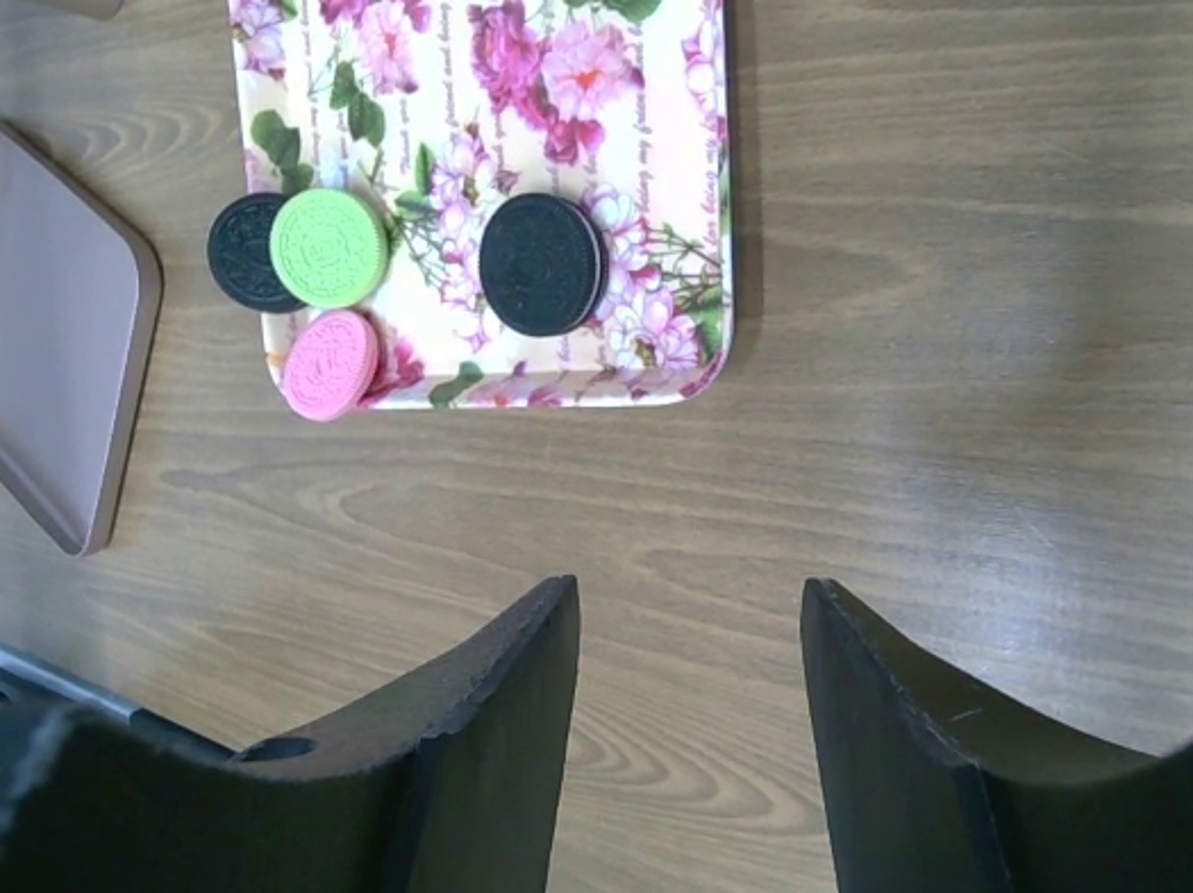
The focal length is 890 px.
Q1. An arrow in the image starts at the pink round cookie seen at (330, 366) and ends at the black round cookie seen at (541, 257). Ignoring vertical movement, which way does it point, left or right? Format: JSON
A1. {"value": "right"}

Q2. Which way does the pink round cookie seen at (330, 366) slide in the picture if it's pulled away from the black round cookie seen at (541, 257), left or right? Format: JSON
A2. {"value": "left"}

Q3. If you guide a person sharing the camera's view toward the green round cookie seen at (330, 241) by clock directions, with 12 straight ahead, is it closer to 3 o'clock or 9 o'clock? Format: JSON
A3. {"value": "9 o'clock"}

